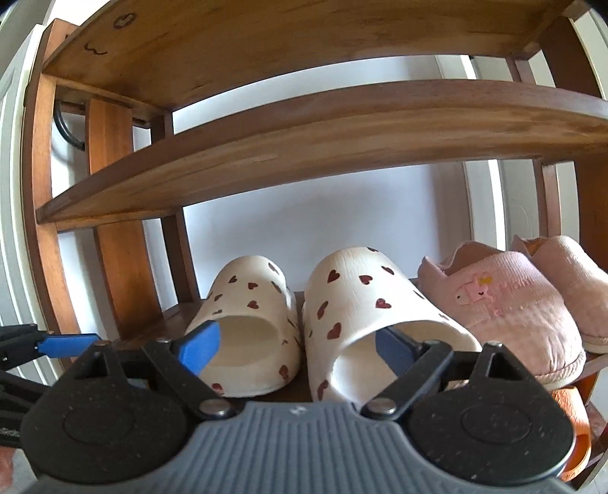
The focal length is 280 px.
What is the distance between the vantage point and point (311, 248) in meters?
0.519

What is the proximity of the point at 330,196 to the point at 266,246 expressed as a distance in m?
0.152

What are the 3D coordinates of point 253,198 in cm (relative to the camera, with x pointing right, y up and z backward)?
(-8.5, 11.6, -52.9)

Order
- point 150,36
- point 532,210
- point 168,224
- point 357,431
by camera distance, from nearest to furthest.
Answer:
1. point 357,431
2. point 150,36
3. point 168,224
4. point 532,210

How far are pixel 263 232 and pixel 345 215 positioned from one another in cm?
15.7

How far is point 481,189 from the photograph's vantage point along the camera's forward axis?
42.6cm

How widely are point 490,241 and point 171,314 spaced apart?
583 mm

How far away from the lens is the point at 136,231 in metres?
0.375

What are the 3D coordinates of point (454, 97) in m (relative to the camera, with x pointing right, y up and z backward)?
(0.081, 0.083, -0.113)

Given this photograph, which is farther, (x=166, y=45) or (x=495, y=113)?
(x=166, y=45)

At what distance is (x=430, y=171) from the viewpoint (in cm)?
45.4

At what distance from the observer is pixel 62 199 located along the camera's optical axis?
179 millimetres

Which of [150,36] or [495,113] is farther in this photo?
[150,36]

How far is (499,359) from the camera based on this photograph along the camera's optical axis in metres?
0.071

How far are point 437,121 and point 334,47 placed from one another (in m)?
0.280

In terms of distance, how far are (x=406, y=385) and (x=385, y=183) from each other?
463mm

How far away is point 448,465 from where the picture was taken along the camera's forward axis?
36 mm

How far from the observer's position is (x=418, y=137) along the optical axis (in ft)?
0.632

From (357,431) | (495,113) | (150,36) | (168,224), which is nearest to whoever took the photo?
(357,431)

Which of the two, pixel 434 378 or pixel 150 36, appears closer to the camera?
pixel 434 378

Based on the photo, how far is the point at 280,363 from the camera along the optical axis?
19.7 cm

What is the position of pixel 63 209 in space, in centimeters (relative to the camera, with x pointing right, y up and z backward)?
(-21.0, 4.4, -18.6)

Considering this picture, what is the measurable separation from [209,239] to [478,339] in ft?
1.681
